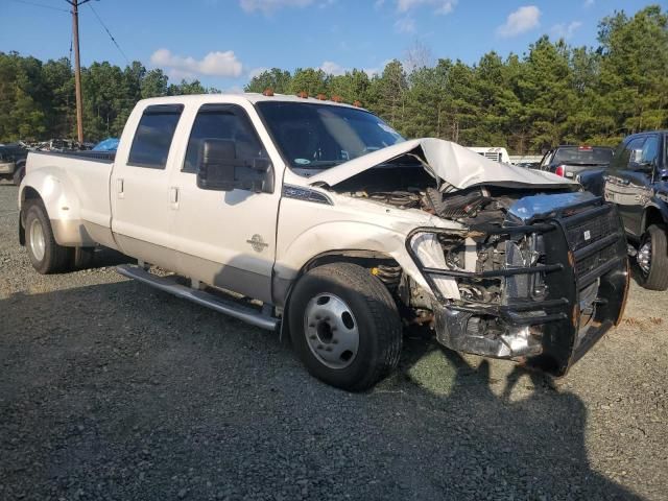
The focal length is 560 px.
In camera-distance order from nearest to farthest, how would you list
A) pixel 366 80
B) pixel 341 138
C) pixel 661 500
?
pixel 661 500 → pixel 341 138 → pixel 366 80

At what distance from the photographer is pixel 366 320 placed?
3453mm

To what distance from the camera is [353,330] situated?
3.58m

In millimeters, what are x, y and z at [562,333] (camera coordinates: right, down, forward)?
(1320, 480, 3260)

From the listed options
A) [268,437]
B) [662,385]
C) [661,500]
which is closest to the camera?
[661,500]

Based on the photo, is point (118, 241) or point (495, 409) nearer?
point (495, 409)

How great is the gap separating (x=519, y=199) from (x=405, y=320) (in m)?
1.12

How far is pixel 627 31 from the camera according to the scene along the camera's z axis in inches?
1550

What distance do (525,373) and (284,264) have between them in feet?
6.32

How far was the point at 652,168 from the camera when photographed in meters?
6.52

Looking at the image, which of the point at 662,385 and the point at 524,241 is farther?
the point at 662,385

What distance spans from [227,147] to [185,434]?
6.12 ft

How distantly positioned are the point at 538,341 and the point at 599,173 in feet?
20.8

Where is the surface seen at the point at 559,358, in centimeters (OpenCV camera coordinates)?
(132, 63, 329)

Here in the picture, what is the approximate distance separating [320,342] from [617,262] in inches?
89.7

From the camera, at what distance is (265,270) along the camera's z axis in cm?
412

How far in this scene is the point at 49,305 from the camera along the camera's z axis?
5.54 meters

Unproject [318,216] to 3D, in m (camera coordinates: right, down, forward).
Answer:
(-0.10, -0.23, 3.75)

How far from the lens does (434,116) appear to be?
48.3 metres

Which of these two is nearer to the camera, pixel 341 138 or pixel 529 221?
pixel 529 221

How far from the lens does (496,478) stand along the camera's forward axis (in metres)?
2.84

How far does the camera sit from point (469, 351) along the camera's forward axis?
334 cm

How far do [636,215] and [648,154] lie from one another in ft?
2.42
